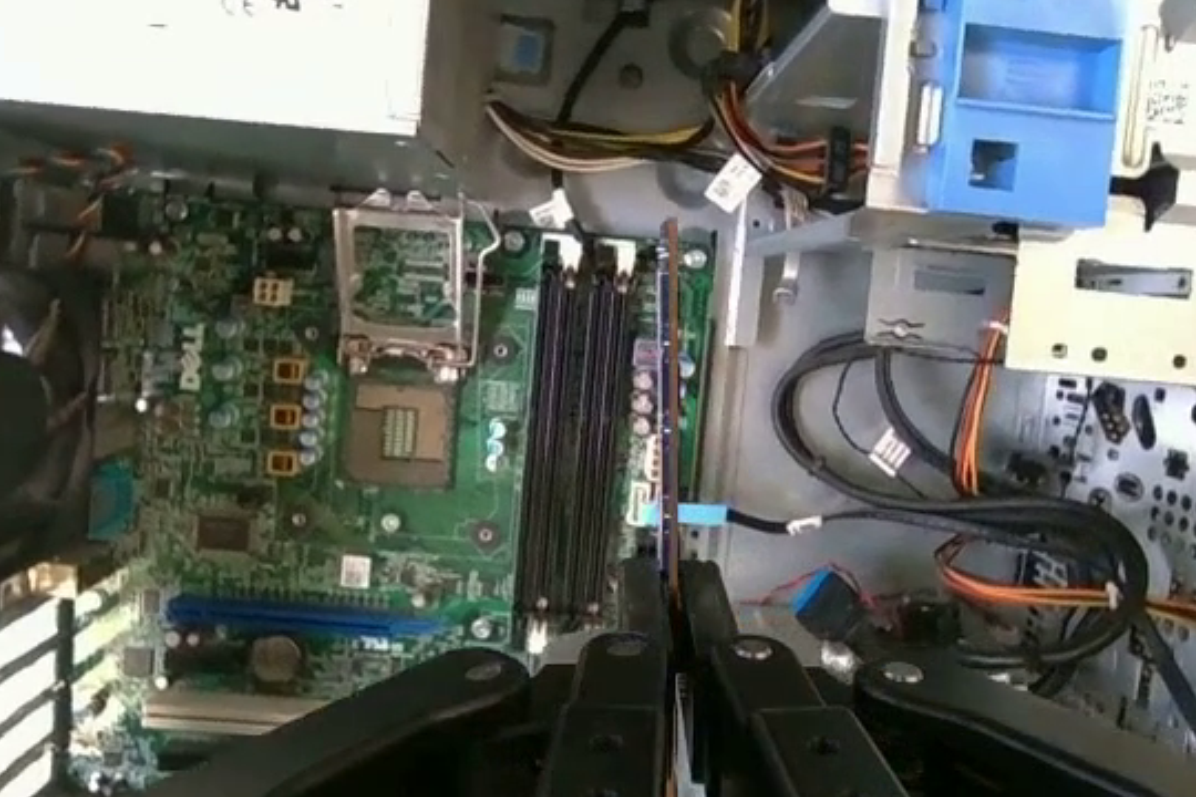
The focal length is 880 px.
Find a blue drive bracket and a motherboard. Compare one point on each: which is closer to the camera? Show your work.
Blue drive bracket: pixel (1022, 23), depth ≈ 19.4 cm
Motherboard: pixel (393, 466), depth ≈ 34.9 cm
Compare the depths: 19.4 < 34.9
Closer to the camera: blue drive bracket
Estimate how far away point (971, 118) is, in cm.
19.5
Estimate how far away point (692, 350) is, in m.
0.35
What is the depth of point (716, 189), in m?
0.33
